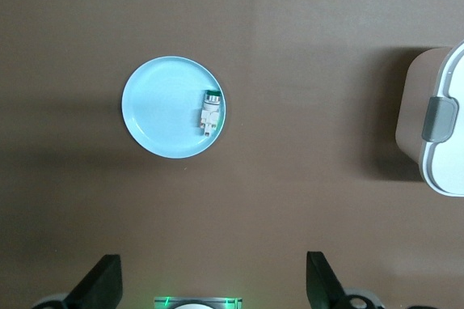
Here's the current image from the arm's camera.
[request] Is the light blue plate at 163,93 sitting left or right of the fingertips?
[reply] left
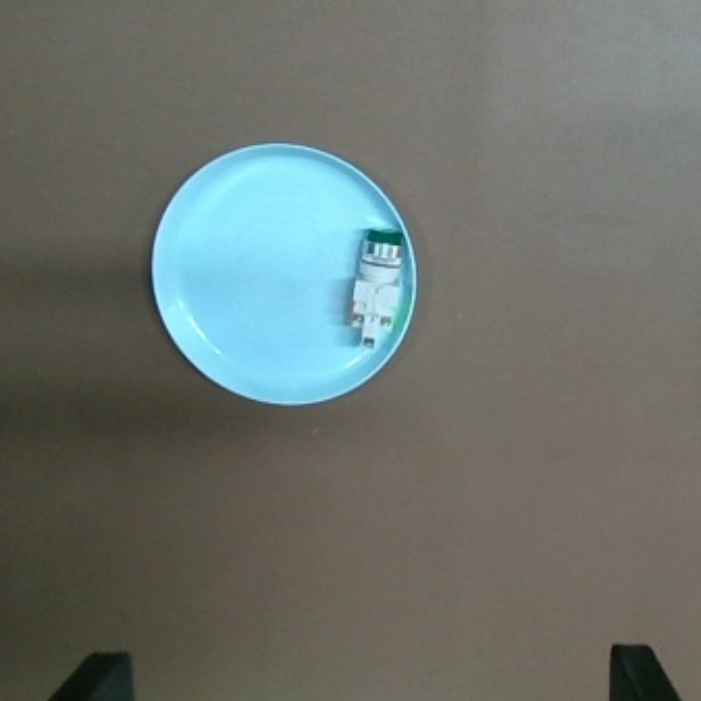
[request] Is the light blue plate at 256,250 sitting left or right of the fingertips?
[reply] left
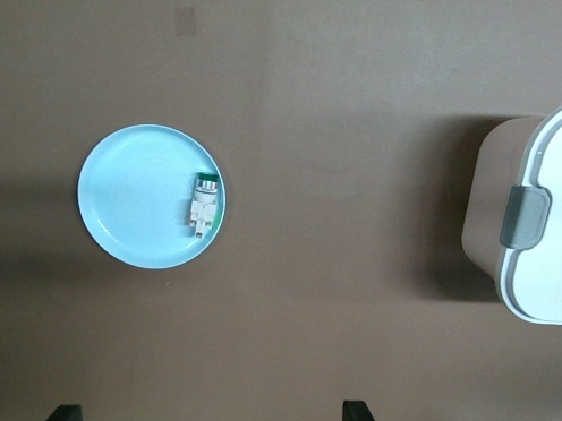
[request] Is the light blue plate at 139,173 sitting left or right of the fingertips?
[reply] left
